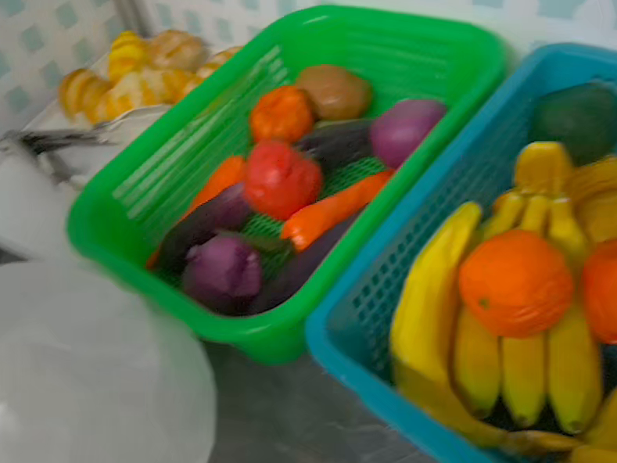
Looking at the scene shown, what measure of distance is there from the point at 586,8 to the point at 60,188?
54.3 cm

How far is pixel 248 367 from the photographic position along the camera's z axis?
1.435 feet

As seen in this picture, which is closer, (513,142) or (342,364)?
(342,364)

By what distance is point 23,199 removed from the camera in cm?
62.6

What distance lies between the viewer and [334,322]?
33.9 cm

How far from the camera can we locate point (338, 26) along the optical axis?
1.934ft

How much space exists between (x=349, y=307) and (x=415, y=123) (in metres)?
0.192

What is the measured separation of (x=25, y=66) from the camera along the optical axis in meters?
0.719

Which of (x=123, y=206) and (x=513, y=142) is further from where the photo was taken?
(x=123, y=206)

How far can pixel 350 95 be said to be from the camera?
1.878 ft

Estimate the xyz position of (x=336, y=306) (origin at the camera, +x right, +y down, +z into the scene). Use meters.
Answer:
(0.017, 0.046, 0.339)

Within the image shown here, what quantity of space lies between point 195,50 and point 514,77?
0.437m

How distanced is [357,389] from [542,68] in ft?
1.043

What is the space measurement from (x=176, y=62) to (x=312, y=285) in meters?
0.472

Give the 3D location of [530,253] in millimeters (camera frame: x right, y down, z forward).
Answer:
(143, 14, 349)

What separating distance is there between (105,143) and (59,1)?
0.750 ft

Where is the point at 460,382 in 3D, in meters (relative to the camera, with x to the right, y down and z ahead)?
(0.103, 0.097, 0.357)

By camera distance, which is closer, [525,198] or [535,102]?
[525,198]

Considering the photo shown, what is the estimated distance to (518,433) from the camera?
325 millimetres

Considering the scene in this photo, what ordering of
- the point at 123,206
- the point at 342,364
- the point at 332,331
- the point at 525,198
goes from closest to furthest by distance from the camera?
the point at 342,364
the point at 332,331
the point at 525,198
the point at 123,206

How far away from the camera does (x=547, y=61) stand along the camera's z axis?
1.523 feet

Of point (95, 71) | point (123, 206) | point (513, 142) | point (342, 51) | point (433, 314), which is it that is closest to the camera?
point (433, 314)

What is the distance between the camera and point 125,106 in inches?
26.02
